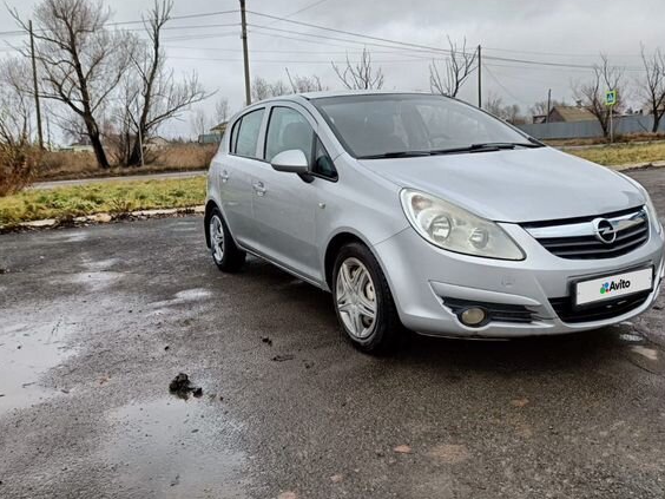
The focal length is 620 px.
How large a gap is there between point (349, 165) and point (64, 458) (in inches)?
88.5

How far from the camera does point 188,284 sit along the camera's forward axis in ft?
19.1

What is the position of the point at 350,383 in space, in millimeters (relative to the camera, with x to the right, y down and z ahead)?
(98, 726, 3361)

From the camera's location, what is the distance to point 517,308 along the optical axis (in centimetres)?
308

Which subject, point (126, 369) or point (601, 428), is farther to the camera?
point (126, 369)

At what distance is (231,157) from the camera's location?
5.73 metres

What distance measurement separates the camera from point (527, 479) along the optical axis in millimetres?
2404

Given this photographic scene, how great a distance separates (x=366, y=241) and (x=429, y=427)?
1.13 meters

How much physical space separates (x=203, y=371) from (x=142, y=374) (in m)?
0.36

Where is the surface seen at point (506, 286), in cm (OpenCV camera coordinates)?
(85, 18, 305)

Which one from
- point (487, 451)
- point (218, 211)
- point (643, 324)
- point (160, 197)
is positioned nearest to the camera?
point (487, 451)

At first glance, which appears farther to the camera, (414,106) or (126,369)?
(414,106)

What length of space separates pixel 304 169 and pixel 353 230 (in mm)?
669

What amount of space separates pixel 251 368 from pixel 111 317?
5.70ft

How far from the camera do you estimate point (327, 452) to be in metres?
2.68

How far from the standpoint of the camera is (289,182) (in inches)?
175

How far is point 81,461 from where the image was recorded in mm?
2702

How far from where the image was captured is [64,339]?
4393mm

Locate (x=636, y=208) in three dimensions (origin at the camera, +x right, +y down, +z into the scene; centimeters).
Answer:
(169, -23, 345)

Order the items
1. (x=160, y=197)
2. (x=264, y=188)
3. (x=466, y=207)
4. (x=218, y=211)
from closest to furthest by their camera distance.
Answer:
1. (x=466, y=207)
2. (x=264, y=188)
3. (x=218, y=211)
4. (x=160, y=197)

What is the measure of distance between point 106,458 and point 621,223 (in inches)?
110

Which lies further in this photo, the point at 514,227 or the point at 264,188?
the point at 264,188

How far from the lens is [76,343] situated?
4.28 meters
